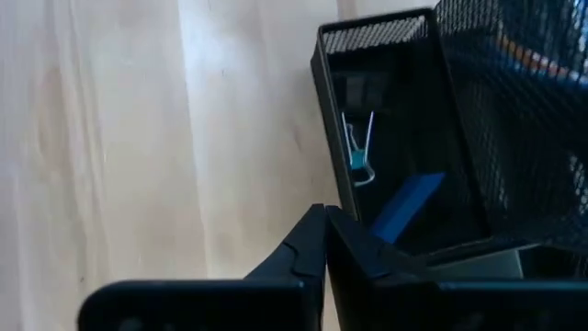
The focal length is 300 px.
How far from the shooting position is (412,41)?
6.39 inches

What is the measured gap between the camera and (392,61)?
0.529ft

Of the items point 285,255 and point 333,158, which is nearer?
point 285,255

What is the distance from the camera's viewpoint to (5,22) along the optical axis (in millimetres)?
153

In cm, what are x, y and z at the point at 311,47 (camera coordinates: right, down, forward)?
(0.7, -6.5, 16.2)

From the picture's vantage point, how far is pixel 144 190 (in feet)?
0.49

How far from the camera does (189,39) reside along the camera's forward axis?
15.8cm

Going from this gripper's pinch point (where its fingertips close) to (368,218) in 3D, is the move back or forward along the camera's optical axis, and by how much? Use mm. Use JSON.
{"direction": "forward", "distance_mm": 46}

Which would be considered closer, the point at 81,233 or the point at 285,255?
the point at 285,255

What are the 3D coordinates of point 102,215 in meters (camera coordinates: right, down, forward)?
(-0.099, 0.024, 0.149)

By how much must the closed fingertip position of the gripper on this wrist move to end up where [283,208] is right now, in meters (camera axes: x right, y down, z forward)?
(-0.019, 0.003, 0.045)

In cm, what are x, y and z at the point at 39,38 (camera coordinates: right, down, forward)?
(-13.5, -6.7, 15.4)

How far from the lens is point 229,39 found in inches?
6.28

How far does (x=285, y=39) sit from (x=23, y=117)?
0.460ft

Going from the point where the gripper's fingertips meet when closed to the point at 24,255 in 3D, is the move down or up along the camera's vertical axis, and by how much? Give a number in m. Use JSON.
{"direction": "down", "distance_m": 0.025}

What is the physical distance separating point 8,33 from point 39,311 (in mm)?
141

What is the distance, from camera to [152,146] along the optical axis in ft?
0.50

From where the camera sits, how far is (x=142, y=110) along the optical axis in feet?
0.51

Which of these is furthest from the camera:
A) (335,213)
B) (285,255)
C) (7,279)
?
(7,279)

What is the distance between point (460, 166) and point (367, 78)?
0.07m

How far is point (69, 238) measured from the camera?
14.7 cm

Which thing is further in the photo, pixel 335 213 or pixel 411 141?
pixel 411 141

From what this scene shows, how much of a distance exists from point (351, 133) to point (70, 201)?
0.15m

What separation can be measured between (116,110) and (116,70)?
0.071 ft

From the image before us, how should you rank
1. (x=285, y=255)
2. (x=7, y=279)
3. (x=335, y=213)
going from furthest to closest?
(x=7, y=279) > (x=335, y=213) > (x=285, y=255)

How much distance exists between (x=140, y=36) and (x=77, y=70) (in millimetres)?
36

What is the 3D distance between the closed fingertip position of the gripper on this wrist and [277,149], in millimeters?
59
